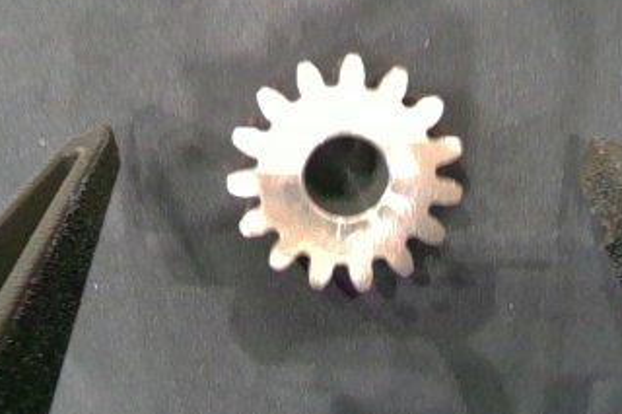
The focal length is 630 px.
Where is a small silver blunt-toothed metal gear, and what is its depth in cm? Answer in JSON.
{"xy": [378, 140], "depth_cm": 11.3}
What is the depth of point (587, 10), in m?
0.134
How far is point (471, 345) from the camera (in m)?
0.147
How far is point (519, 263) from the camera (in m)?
0.144
